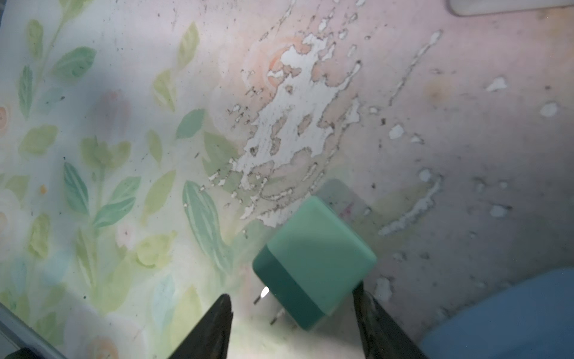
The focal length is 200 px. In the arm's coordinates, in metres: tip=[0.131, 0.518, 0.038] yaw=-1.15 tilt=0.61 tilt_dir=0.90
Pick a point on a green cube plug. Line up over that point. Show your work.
Green cube plug: at (313, 257)
Where the gripper would land: (289, 303)
Error right in the image: about 0.012 m
Error up in the image: about 0.022 m
Image right, in the arm's axes = (cos(yaw), sin(yaw)) = (cos(-1.15), sin(-1.15)) = (0.408, -0.913)
Image up, in the arm's axes = (-sin(yaw), cos(yaw)) = (0.913, 0.408)
Move = error right * image right + error up * image up = 0.012 * (0.408, -0.913) + 0.022 * (0.913, 0.408) = (0.025, -0.002) m
Goal = tip + move = (0.131, 0.518) + (0.025, -0.002) = (0.156, 0.516) m
Length of the move = sqrt(0.025^2 + (-0.002)^2) = 0.025 m
Lined up before moving (within 0.02 m)? 0.025 >= 0.02, so no
